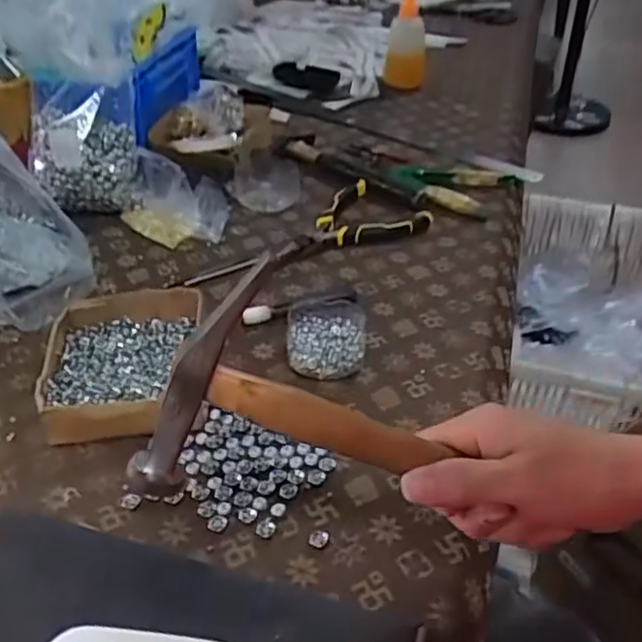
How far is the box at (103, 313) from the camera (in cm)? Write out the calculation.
Edges: (54, 322), (199, 321)
Real size ≈ 12.3 cm
Apparent size = √((199 − 54)² + (322 − 321)²) = 145 px
Focal length ≈ 650 px
Depth = focal length × real size ÷ apparent size = 650 × 12.3 ÷ 145 = 55.1 cm
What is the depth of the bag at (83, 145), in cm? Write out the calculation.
Edges: (78, 83), (78, 212)
Real size ≈ 14.6 cm
Apparent size = 212 − 83 = 129 px
Depth = focal length × real size ÷ apparent size = 650 × 14.6 ÷ 129 = 73.6 cm
